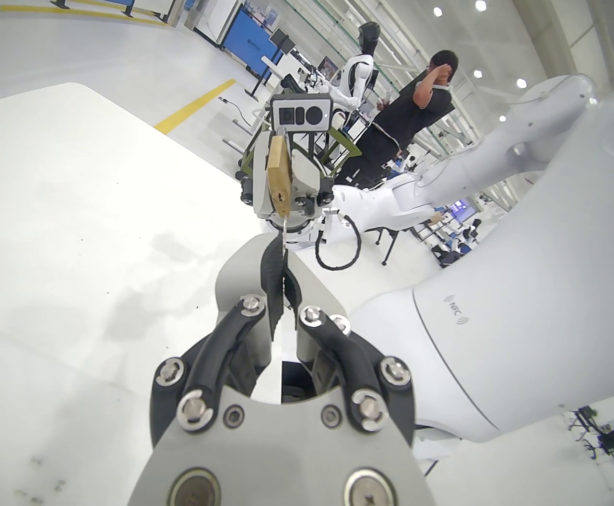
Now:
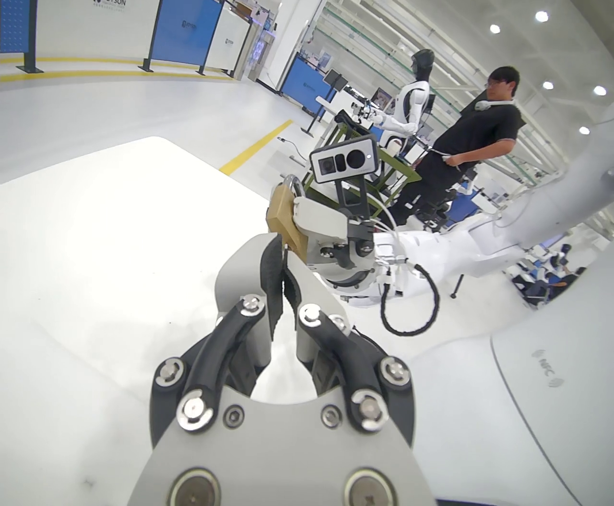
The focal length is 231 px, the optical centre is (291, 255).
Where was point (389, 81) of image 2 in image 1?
[336, 51]
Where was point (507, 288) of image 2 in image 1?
[427, 256]
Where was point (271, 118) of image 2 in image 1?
[212, 75]
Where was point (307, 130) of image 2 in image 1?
[251, 93]
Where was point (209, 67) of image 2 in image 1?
[138, 9]
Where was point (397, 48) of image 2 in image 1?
[346, 16]
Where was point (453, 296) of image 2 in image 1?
[383, 263]
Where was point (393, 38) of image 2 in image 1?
[342, 5]
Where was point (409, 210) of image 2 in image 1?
[349, 183]
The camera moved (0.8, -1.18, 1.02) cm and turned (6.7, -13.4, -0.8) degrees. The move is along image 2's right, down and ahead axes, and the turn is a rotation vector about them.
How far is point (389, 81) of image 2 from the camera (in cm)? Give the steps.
Match in image 1: (336, 51)
Lens distortion: too large to triangulate
Depth ≈ 526.0 cm
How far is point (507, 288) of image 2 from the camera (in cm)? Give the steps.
Match in image 1: (427, 256)
Lens distortion: too large to triangulate
Depth ≈ 398.2 cm
